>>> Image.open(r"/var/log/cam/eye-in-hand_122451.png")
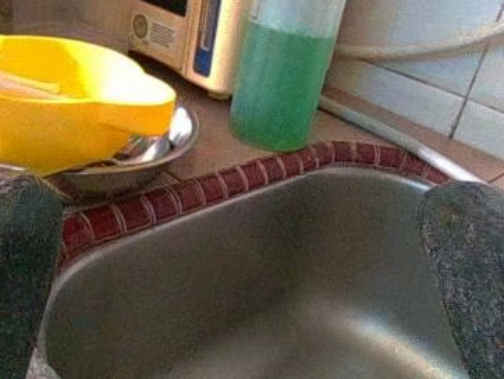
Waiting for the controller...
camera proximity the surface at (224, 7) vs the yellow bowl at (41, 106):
the yellow bowl at (41, 106)
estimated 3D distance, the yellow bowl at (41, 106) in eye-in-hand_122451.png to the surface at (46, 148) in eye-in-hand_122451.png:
2 centimeters
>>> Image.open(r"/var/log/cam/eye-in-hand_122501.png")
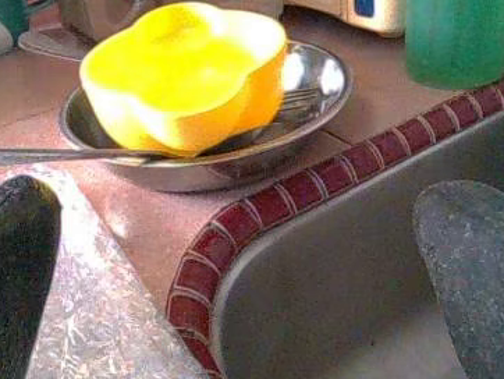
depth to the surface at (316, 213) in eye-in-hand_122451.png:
42 centimeters
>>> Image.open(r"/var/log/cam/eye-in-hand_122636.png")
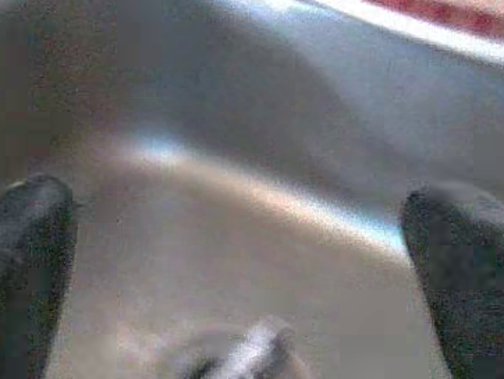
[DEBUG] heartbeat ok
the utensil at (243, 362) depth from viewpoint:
31 centimeters
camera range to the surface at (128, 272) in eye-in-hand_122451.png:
30 centimeters
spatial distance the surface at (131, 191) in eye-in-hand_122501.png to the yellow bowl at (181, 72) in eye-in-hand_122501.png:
7 centimeters
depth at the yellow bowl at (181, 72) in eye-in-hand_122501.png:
28 centimeters
